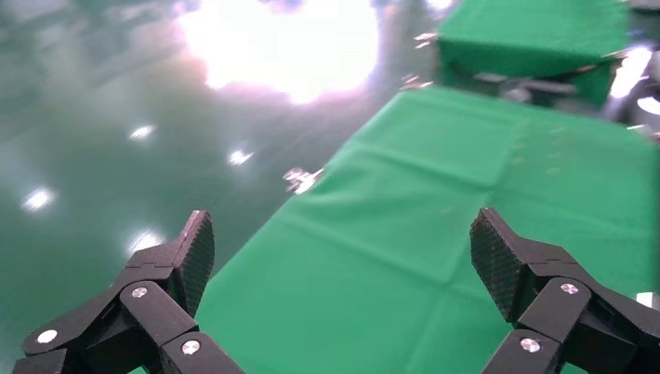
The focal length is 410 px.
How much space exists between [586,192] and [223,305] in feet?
2.239

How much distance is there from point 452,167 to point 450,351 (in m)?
0.401

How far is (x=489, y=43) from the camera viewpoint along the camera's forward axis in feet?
4.367

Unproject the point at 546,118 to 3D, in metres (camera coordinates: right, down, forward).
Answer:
(0.507, -0.160, 0.970)

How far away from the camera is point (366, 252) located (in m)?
0.669

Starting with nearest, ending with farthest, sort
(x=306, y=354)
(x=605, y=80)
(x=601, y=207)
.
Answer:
(x=306, y=354) → (x=601, y=207) → (x=605, y=80)

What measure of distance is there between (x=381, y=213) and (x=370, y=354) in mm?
270

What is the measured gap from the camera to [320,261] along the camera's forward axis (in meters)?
0.654

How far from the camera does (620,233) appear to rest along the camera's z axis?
68.7 centimetres

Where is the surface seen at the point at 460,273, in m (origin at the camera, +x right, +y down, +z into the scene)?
(0.205, 0.138, 0.639)

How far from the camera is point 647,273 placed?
24.52 inches

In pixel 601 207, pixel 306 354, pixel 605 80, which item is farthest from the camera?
pixel 605 80

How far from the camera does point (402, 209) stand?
0.748 m

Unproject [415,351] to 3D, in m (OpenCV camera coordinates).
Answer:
(0.115, 0.224, 0.545)

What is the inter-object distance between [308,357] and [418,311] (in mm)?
176

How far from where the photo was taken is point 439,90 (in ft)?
3.543

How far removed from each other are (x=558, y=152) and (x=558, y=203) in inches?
6.58

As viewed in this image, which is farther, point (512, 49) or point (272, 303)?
point (512, 49)

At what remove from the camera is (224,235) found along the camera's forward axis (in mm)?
733

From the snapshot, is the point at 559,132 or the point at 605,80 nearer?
the point at 559,132

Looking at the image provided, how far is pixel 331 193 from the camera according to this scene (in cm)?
77.5

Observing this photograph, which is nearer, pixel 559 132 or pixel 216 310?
pixel 216 310

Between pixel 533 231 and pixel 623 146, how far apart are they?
1.150ft
